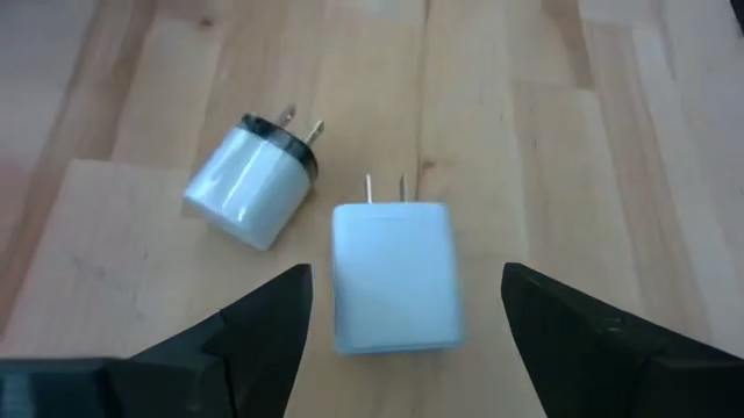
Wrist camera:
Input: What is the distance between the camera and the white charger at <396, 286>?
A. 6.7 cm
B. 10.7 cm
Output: B
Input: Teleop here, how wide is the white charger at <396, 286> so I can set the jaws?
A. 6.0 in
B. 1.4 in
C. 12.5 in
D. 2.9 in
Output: B
